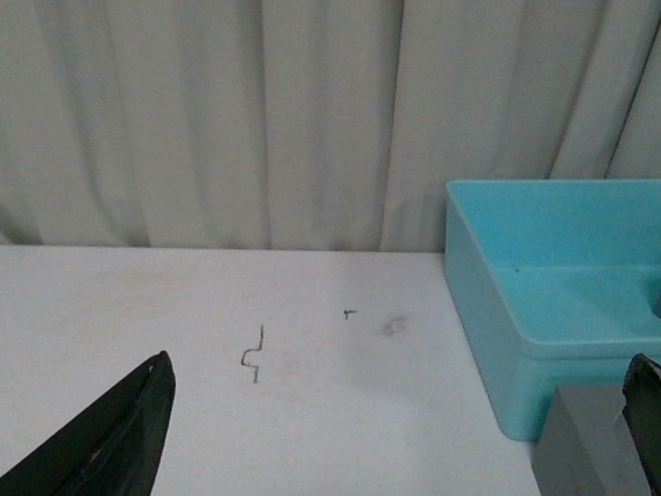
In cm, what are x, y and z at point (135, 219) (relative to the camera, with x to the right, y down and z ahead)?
(-20.8, -3.0, 59.2)

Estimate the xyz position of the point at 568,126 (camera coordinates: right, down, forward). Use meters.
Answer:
(0.223, -0.114, 0.512)

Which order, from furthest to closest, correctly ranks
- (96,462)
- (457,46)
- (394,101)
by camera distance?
(394,101) > (457,46) > (96,462)

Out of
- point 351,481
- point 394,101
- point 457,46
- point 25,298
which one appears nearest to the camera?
point 351,481

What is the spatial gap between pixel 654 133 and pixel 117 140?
51.3cm

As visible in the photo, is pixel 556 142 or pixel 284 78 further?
pixel 556 142

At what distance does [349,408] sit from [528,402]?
0.130m

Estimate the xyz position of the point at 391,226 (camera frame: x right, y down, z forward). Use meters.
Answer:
(0.064, -0.023, 0.582)

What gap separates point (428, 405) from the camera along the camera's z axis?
0.421 meters

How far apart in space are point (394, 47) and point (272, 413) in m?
0.318

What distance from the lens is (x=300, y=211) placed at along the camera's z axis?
57.0 centimetres

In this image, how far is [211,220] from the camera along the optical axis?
58.4 centimetres

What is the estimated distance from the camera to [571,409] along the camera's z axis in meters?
0.316

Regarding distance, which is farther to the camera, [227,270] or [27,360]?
[227,270]

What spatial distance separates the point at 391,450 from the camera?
385 millimetres

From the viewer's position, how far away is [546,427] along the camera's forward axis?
34.9 cm

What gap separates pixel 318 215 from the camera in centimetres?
57.7

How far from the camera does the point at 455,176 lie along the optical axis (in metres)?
0.542

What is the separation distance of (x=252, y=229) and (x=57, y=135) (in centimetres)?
20.7

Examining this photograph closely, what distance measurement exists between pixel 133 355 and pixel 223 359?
0.251ft

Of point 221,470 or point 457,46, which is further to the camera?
point 457,46

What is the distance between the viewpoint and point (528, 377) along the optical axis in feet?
1.158

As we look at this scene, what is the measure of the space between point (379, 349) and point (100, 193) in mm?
327
